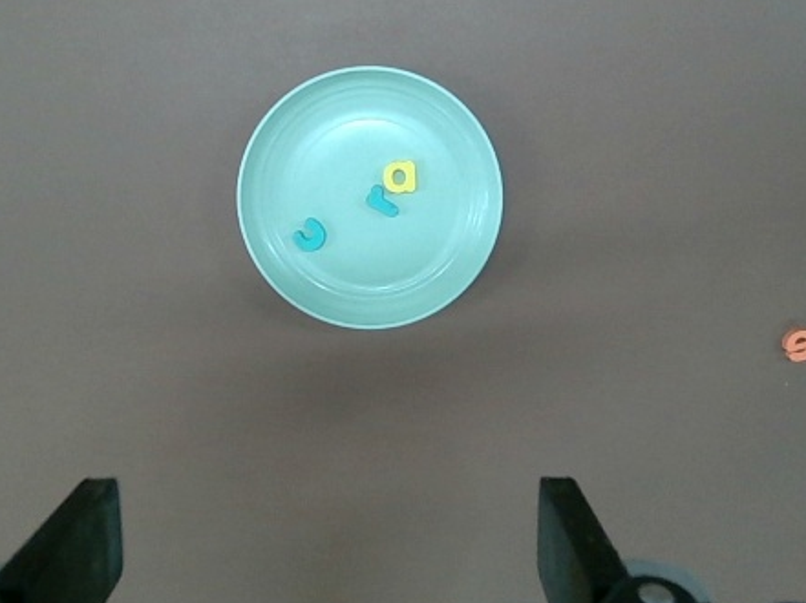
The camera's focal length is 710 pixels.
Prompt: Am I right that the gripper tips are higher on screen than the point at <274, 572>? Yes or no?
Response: Yes.

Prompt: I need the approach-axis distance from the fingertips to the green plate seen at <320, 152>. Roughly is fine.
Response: Approximately 384 mm.

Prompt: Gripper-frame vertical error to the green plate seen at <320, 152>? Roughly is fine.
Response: 84 mm up.

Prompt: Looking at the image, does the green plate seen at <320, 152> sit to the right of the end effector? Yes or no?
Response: No.

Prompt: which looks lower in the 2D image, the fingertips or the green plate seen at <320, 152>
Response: The fingertips.

